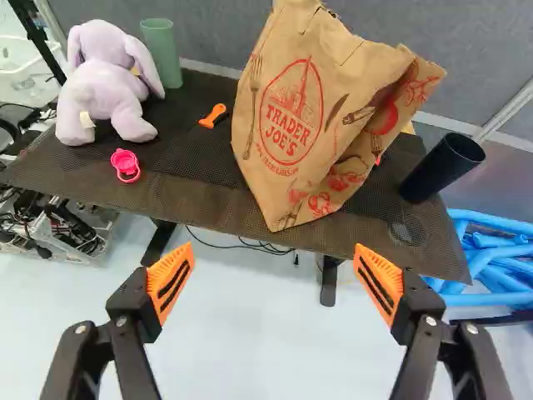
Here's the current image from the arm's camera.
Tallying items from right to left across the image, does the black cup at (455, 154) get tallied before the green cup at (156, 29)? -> yes
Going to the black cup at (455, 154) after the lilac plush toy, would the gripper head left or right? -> right
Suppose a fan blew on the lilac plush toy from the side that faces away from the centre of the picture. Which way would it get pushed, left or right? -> right
